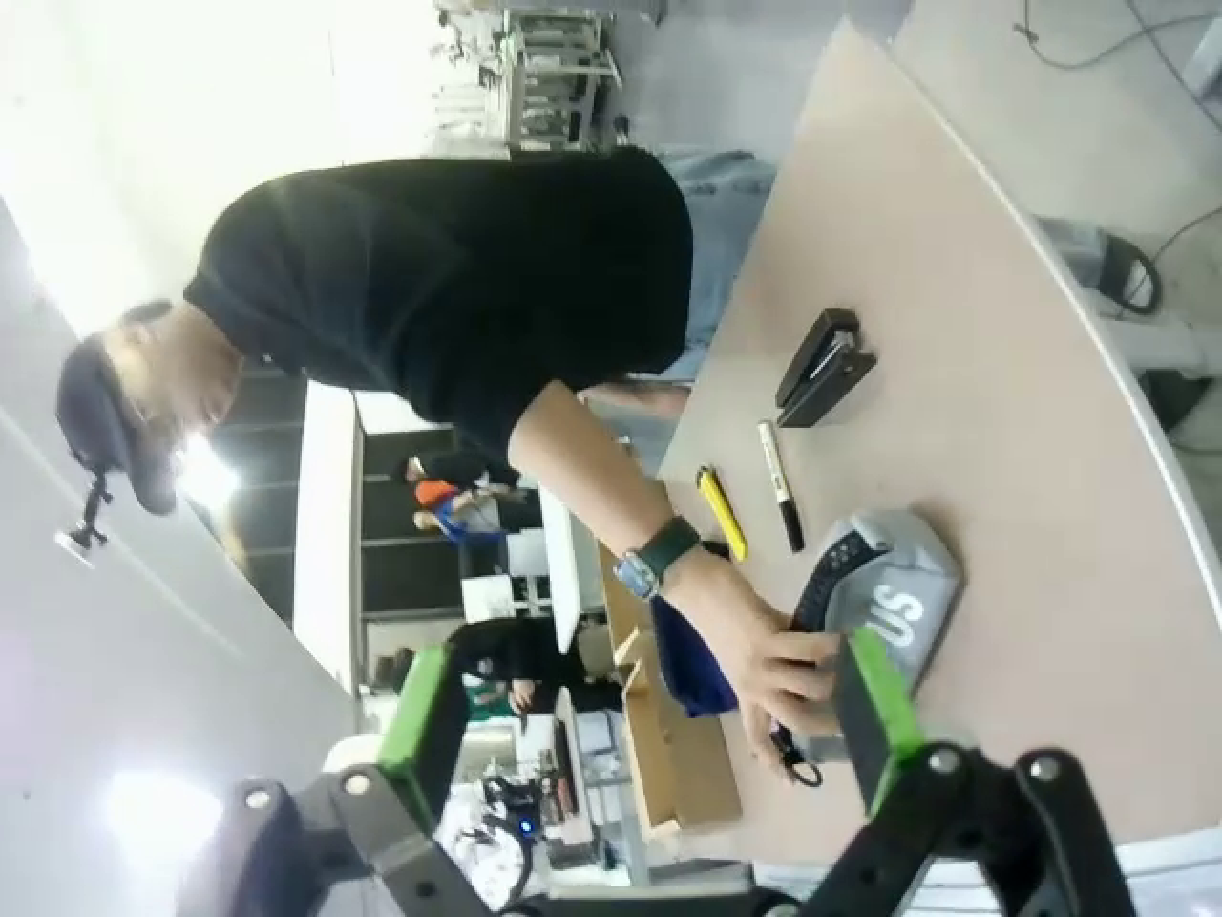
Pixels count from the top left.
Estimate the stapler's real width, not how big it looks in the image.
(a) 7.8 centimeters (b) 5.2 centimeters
(b)

